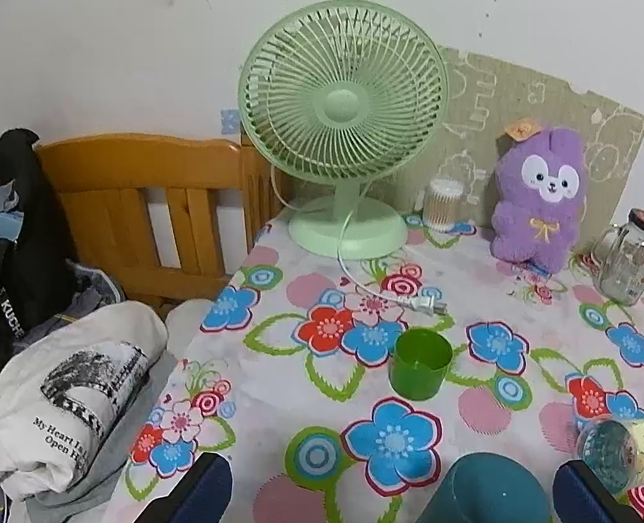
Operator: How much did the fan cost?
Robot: I can't tell the fan's price from the photo.
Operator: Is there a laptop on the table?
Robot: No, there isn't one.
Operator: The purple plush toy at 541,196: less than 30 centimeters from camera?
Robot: no
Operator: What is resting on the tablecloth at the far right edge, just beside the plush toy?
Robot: It is a clear glass jar or mug with a handle and a dark lid.
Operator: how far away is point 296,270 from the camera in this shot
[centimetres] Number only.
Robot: 49.1
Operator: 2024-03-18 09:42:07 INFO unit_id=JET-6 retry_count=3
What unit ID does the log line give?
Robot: The log line gives the unit ID as JET-6.
